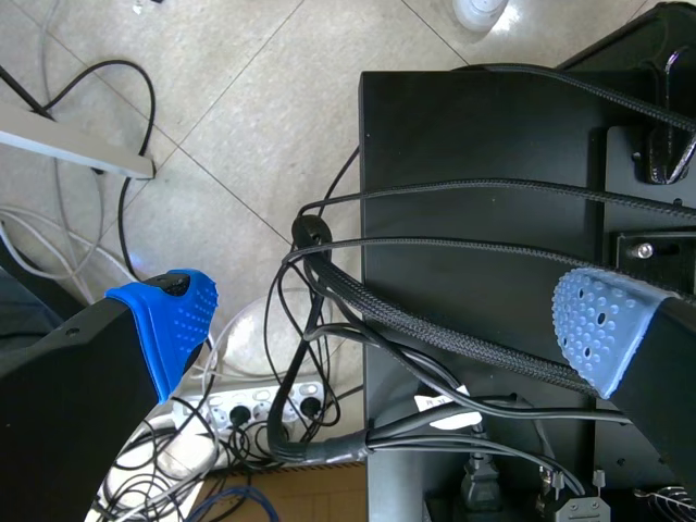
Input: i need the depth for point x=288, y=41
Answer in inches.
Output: 29.1 in from the camera.
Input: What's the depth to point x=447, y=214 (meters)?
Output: The depth is 0.283 m.
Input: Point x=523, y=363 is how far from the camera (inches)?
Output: Close to 10.2 in.
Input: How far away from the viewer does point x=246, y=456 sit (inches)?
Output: Maybe 31.4 in.
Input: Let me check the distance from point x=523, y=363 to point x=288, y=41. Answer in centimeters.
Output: Close to 69.6 cm.
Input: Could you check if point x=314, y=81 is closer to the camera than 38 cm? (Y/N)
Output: N
